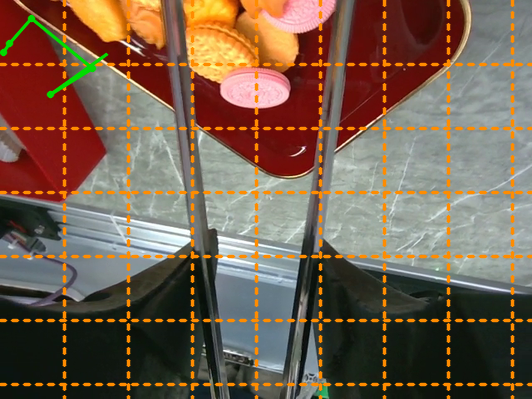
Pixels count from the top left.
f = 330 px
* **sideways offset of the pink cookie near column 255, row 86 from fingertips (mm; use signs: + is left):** 6
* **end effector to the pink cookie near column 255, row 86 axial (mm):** 102
